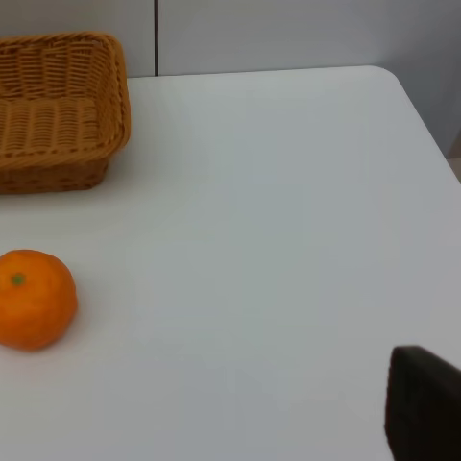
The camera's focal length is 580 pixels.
The lateral correction needed for the mandarin is to the left.
Measured along the approach axis, the fingertips are short of the mandarin by 26 cm.
